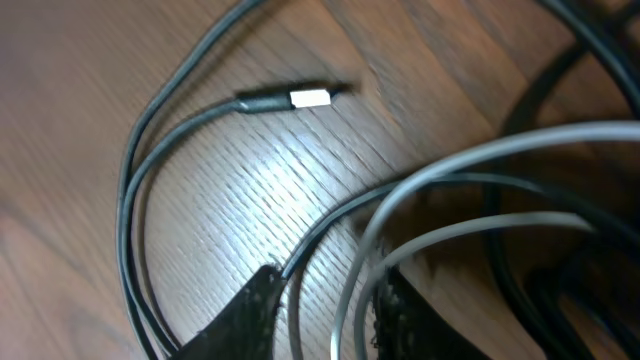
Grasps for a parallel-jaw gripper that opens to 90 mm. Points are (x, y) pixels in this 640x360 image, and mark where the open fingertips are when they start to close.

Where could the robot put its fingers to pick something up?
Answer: [[270, 64], [276, 142]]

